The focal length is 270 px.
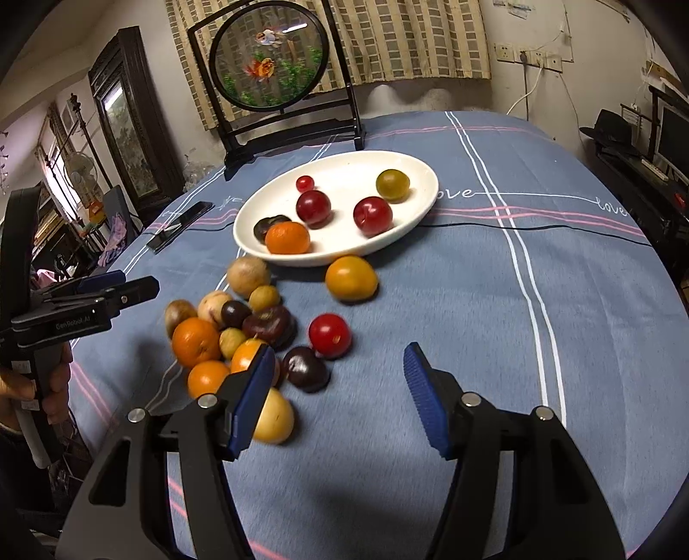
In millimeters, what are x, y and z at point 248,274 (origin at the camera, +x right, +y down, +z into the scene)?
(-85, -6, 233)

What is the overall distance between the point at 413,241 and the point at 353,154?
217 mm

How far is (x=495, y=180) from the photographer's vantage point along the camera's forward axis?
292 mm

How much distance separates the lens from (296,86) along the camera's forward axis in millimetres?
484

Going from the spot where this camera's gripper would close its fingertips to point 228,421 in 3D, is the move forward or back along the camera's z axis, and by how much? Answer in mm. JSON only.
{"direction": "back", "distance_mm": 63}

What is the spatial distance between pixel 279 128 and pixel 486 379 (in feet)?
4.63

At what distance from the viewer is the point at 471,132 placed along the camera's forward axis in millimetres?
426

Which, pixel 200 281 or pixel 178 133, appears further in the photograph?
pixel 178 133

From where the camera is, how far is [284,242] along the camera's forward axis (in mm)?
246

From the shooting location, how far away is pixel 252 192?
45.5 cm

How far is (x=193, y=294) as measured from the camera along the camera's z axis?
11.20 inches

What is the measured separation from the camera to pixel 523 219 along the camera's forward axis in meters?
0.23

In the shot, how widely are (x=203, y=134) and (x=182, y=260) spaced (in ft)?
4.60

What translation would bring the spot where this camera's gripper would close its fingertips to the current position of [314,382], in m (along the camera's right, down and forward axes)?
(-0.019, 0.028, 0.032)

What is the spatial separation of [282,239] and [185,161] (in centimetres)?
173.1

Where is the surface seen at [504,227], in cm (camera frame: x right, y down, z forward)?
(16.7, -5.5, 23.0)

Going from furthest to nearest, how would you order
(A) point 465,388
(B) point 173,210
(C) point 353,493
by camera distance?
(B) point 173,210 > (A) point 465,388 > (C) point 353,493

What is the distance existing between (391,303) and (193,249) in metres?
0.32

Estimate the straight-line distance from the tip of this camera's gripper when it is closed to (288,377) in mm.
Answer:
57

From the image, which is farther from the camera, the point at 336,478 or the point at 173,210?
the point at 173,210

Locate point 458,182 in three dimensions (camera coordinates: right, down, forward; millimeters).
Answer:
(156, -132, 311)

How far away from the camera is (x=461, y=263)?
0.713ft

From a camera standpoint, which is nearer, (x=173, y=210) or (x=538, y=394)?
(x=538, y=394)

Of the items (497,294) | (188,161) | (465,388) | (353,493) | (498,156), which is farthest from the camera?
(188,161)

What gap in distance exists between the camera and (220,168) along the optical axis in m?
0.66

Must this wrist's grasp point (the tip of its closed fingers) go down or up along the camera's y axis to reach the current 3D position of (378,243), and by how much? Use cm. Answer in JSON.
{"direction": "up", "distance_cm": 6.9}

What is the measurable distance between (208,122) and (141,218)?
1.05 meters
